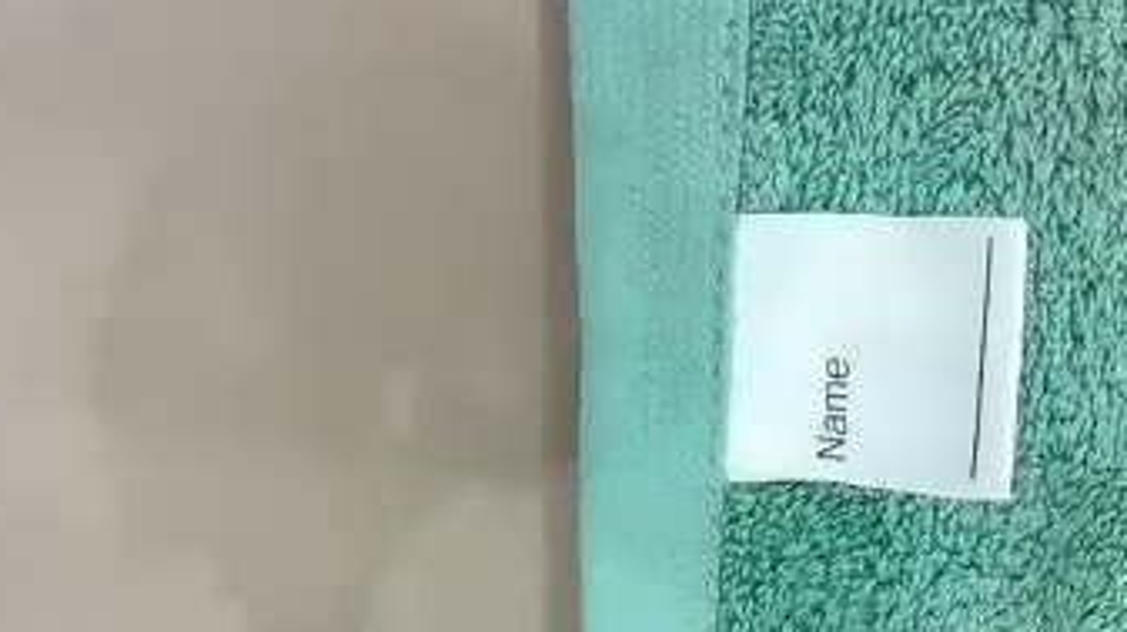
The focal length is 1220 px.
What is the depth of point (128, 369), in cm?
12.9
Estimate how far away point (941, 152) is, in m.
0.127
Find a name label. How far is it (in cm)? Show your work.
Location: (871, 356)
Endpoints: (870, 486), (881, 219)
Apparent size = √((881 - 870)² + (486 - 219)²) = 267 px
Physical size ≈ 3.1 cm
Distance = focal length · physical size / apparent size = 1220 · 3.1 / 267 = 14.2 cm
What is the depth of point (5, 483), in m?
0.133
